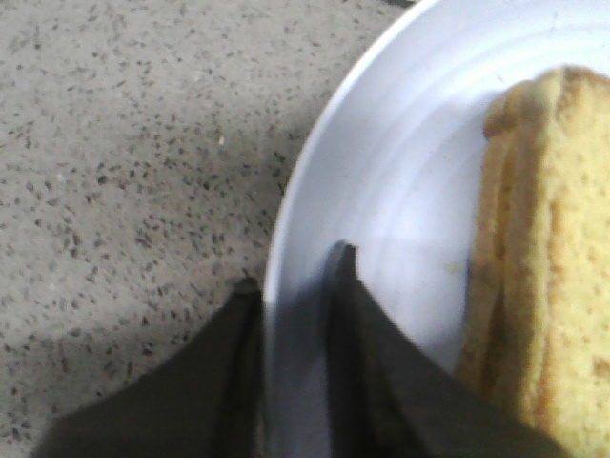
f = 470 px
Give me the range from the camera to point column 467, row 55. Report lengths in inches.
5.8 in
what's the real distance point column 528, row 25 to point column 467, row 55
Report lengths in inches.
0.9 in
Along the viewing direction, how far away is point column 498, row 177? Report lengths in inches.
5.3 in
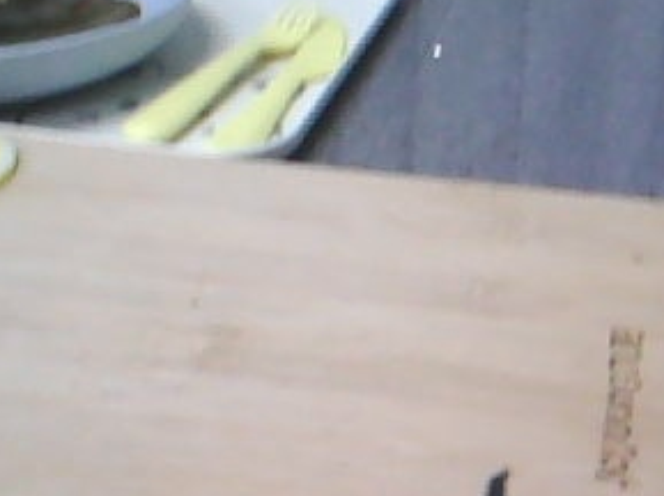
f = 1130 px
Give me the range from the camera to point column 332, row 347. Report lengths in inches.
13.2 in
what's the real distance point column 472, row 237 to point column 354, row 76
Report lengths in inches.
7.8 in
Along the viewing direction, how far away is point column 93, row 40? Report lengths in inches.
19.7 in
